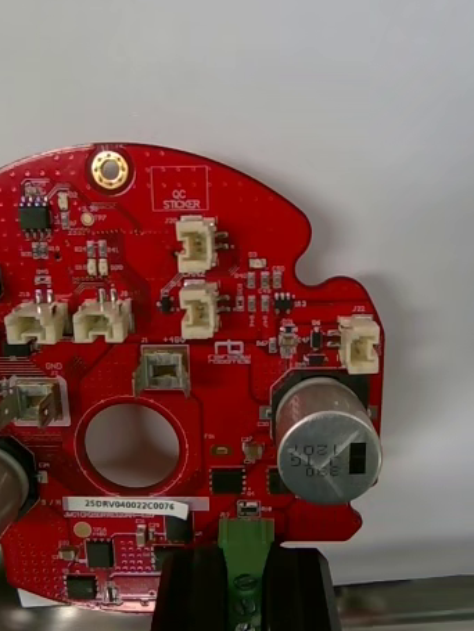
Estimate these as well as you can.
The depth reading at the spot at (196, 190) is 89 millimetres.
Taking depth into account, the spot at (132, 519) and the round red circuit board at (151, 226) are 58 millimetres apart.
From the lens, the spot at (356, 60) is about 92 millimetres away.
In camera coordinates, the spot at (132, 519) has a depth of 107 millimetres.
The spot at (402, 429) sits 113 millimetres from the camera.
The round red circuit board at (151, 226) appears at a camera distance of 91 millimetres.
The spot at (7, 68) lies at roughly 98 millimetres from the camera.
